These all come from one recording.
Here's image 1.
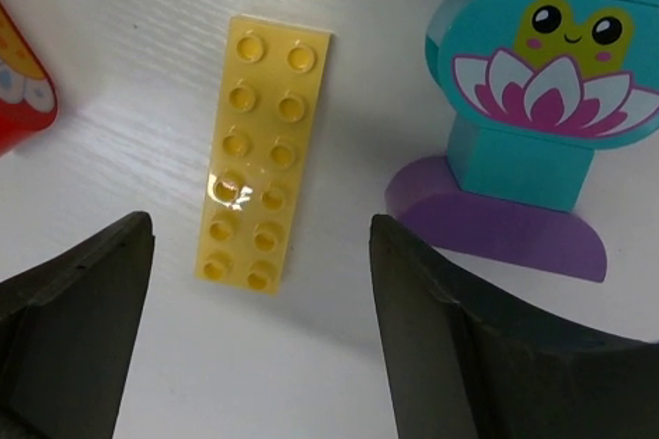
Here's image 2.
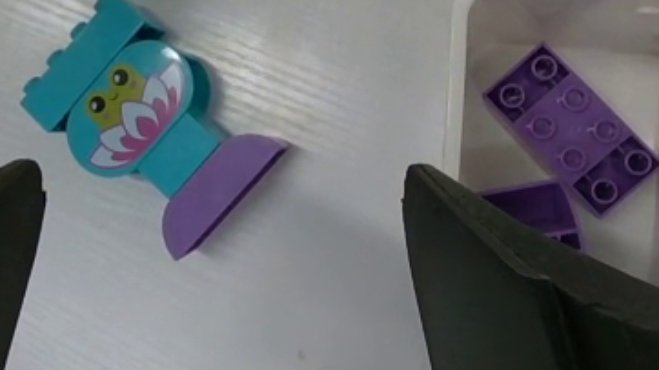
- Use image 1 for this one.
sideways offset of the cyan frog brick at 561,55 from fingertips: Right by 7.8 centimeters
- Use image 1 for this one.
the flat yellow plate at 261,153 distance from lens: 18.3 centimeters
